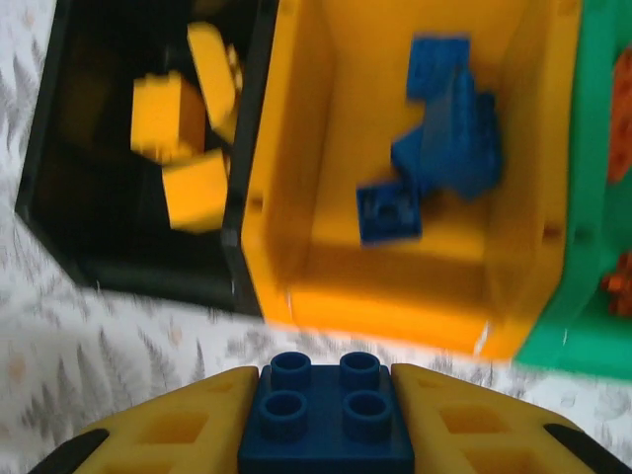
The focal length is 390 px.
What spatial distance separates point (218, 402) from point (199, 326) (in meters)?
0.182

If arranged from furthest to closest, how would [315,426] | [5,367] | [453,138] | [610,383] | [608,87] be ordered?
[5,367]
[610,383]
[453,138]
[608,87]
[315,426]

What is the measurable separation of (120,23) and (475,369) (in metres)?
0.284

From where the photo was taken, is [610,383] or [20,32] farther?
[20,32]

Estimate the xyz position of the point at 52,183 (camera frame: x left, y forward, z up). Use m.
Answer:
(0.137, 0.196, 0.027)

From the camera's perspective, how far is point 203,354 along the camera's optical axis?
0.792 feet

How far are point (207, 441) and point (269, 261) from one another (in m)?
0.110

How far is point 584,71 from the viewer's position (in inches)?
5.52

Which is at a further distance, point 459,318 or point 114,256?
point 114,256

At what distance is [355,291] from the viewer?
0.187 metres

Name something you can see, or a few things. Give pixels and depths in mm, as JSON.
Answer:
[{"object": "yellow-orange bin", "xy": [375, 311], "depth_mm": 178}, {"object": "blue lego", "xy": [326, 405], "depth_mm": 78}]

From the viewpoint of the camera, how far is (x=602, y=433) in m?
0.194

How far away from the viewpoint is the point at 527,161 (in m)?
0.153

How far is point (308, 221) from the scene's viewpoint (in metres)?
0.222

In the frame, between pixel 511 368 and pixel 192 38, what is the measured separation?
0.261 meters

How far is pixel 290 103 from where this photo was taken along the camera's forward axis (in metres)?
0.170

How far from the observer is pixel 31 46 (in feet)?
0.969

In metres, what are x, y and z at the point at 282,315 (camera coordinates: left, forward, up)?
(0.018, 0.192, -0.039)
